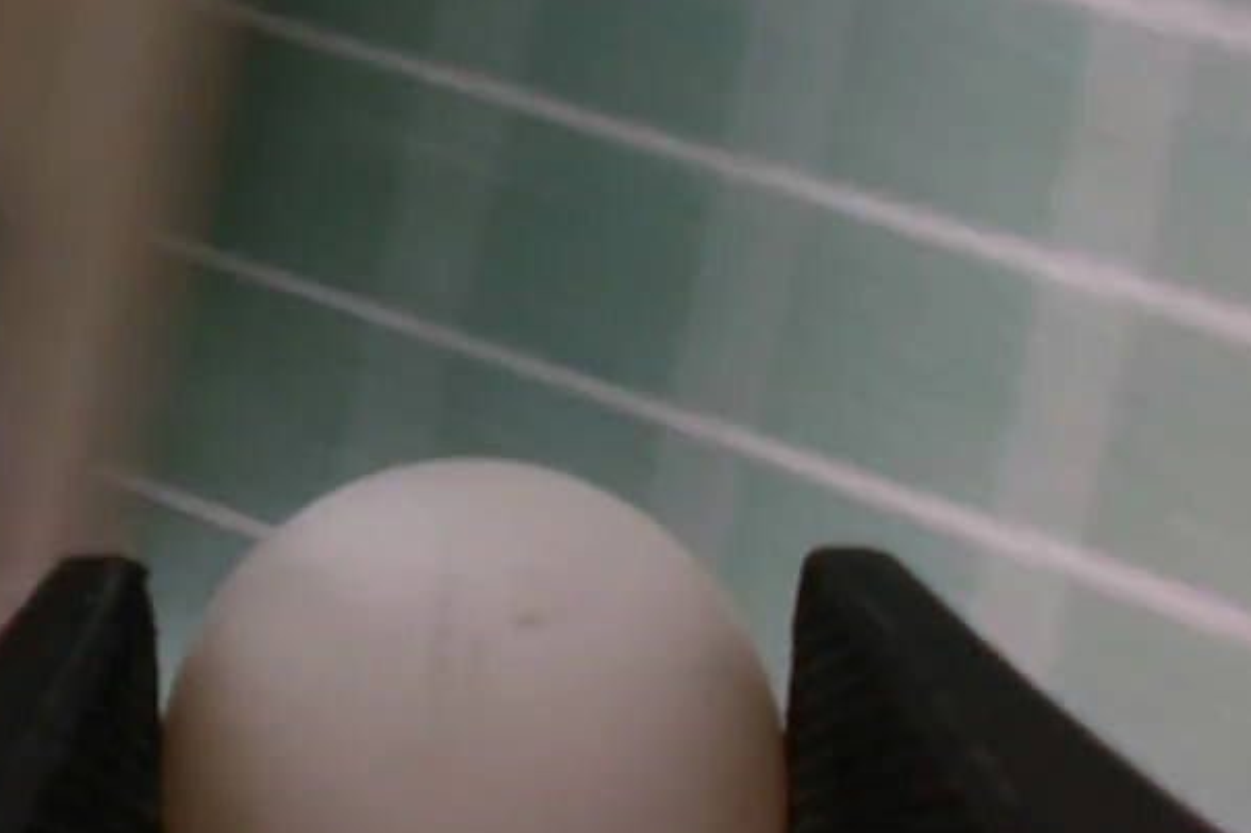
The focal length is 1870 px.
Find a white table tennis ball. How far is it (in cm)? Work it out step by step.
Pixel: (475, 728)
Edges: (175, 691), (769, 691)
Size in pixels = 769 - 175 = 594 px
Actual size ~ 3.6 cm
Depth = focal length * actual size / size in pixels = 1870 * 3.6 / 594 = 11.3 cm
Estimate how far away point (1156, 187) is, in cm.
25.7
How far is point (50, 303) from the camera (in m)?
0.290
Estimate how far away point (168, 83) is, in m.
0.286
